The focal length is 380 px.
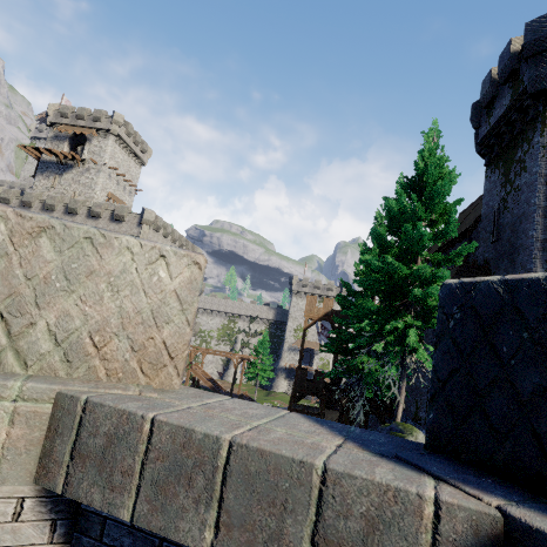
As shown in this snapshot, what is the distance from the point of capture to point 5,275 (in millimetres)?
2357

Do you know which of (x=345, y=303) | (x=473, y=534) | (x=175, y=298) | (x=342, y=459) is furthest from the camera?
(x=345, y=303)

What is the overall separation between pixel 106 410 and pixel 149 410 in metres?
0.23

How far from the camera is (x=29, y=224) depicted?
7.96ft

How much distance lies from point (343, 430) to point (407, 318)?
13.1m

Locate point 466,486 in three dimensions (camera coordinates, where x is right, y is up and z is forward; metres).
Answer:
(0.80, -0.89, 1.52)

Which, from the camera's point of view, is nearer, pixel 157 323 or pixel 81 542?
pixel 81 542

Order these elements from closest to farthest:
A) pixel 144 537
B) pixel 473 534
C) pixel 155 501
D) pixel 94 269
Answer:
pixel 473 534 < pixel 155 501 < pixel 144 537 < pixel 94 269

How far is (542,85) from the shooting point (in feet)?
55.0

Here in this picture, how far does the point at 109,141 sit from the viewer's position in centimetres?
5569

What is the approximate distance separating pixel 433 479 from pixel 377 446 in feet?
1.39

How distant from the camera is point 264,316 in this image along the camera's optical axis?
78196mm

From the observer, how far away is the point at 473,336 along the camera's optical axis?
2.00m

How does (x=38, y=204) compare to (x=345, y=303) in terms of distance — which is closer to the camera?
(x=345, y=303)

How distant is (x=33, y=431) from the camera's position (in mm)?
2123

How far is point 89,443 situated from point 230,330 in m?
78.1

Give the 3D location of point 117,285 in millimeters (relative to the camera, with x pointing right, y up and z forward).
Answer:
(-1049, -85, 2601)

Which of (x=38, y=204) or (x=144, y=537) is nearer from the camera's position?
(x=144, y=537)

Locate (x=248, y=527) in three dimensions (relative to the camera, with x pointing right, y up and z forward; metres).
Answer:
(-0.11, -1.11, 1.65)

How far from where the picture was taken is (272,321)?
77991 mm

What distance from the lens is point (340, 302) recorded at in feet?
66.6

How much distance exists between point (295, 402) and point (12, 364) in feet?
130

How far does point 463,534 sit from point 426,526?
0.13 m
